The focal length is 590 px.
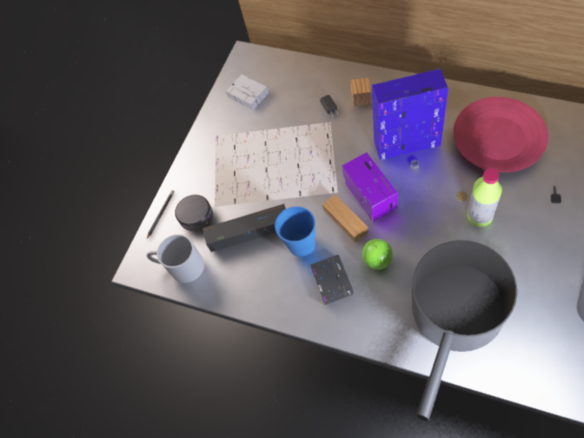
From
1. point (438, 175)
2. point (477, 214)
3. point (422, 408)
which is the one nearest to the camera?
point (422, 408)

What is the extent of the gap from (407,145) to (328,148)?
0.20m

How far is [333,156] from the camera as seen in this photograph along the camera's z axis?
144.4cm

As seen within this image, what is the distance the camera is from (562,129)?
138.4cm

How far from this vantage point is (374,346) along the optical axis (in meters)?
1.21

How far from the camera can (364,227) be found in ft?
4.29

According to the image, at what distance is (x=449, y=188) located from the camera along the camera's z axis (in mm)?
1355

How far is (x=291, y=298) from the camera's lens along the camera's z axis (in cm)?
128.6

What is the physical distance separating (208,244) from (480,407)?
3.120 ft

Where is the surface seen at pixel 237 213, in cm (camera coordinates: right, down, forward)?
(-12.9, -1.3, 140.8)

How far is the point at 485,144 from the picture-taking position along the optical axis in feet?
4.57

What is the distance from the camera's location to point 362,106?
59.20 inches

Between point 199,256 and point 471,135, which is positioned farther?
point 471,135

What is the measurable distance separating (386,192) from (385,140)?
0.452 feet

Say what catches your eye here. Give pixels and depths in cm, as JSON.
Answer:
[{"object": "plug", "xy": [328, 104], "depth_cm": 149.8}, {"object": "pot", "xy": [460, 303], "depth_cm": 121.8}, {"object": "cup", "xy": [297, 229], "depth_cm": 134.0}, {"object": "box", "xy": [242, 228], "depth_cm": 133.8}]

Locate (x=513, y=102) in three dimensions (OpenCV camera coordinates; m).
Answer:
(0.544, -0.286, 1.417)

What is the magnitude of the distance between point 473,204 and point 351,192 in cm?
28.9
